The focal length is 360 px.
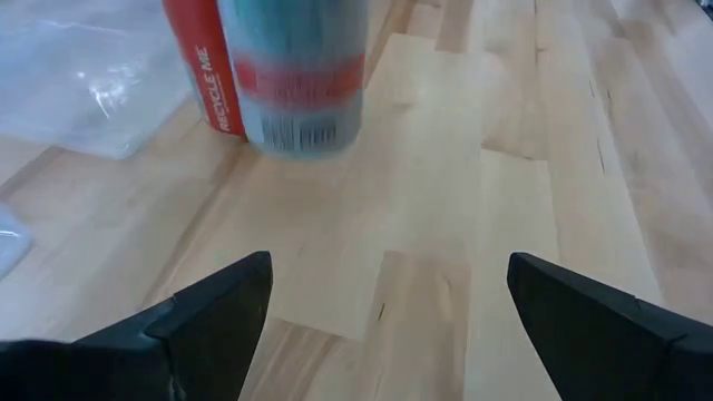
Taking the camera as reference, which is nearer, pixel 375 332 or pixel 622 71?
pixel 375 332

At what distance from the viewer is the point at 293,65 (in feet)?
0.463

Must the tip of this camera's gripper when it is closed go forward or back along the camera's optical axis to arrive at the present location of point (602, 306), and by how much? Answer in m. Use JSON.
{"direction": "back", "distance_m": 0.038}

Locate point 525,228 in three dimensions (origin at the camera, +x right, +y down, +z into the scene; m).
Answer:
(0.090, 0.014, 0.196)

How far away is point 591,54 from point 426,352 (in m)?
0.321

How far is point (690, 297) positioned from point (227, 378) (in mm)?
211

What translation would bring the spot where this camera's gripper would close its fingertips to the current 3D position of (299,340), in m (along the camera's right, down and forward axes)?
(-0.036, 0.039, 0.044)

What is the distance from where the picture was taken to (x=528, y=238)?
0.628 ft

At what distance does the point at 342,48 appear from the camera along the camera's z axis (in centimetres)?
14.3

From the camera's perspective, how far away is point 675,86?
0.965ft

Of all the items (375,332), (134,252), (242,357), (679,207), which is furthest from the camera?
(679,207)

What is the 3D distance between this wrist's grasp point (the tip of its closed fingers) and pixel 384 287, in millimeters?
65

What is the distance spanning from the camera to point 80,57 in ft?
0.958

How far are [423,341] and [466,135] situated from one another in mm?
146

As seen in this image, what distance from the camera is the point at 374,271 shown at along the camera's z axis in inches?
6.95

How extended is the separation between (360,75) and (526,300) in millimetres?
114

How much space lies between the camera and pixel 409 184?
0.703 feet

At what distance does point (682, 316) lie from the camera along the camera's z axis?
67mm

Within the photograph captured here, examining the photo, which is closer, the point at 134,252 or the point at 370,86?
the point at 134,252

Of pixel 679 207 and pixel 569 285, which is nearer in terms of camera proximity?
pixel 569 285

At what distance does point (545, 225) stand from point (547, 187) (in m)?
0.030

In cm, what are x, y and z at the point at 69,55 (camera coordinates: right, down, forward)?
(-23.9, -12.3, 29.4)

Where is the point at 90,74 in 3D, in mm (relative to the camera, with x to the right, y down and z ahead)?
(-209, -101, 277)

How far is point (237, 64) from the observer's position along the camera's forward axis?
151 mm

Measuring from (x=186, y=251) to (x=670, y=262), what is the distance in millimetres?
248

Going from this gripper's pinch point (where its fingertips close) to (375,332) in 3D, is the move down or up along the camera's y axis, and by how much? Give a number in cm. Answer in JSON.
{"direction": "down", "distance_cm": 3.7}

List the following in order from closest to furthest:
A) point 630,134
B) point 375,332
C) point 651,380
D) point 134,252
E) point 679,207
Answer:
point 651,380, point 375,332, point 134,252, point 679,207, point 630,134
